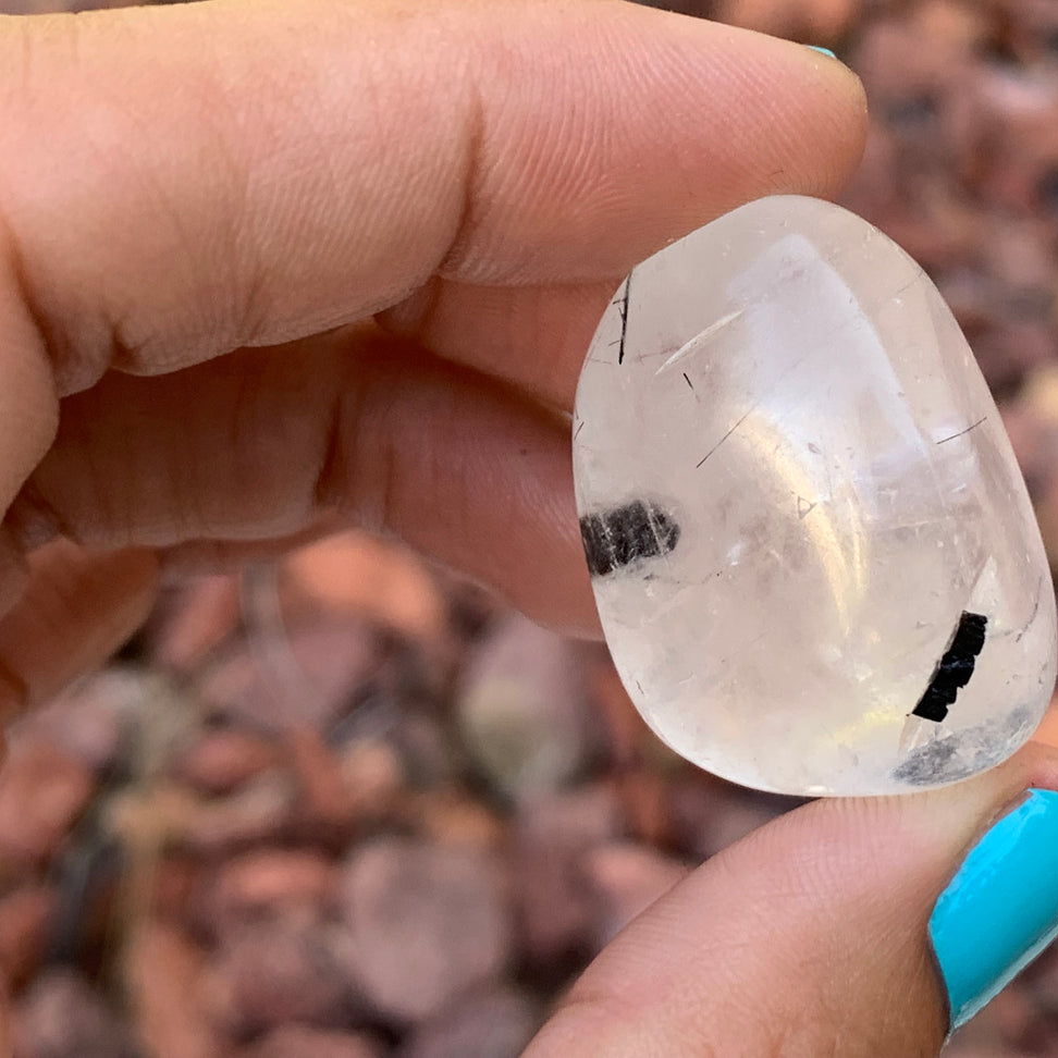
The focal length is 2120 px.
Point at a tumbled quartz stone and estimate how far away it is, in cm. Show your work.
Position in the image: (810, 514)
Opposite edges: (706, 226), (905, 788)
Size in the image = √((905 - 706)² + (788 - 226)²) = 596 px
Real size ≈ 3.1 cm
Distance from the camera = focal length × real size / size in the image = 2120 × 3.1 / 596 = 11.0 cm
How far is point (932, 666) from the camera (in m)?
0.109
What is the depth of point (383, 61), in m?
0.118
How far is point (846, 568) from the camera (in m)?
0.109
